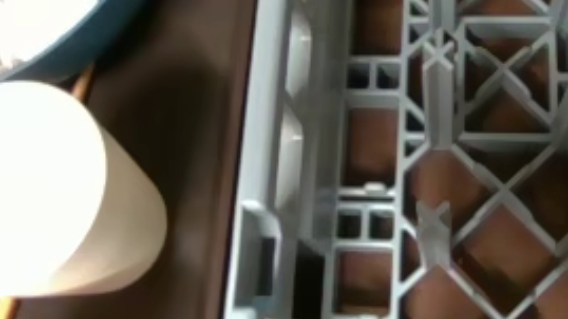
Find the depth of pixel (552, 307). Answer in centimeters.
27.1 centimeters
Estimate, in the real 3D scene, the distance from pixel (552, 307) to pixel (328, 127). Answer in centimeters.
11.9 centimeters
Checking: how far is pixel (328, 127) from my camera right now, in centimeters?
28.1 centimeters
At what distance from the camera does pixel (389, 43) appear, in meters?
0.316 meters
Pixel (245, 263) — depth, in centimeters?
20.9 centimeters
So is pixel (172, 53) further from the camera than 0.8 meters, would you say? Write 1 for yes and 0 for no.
0
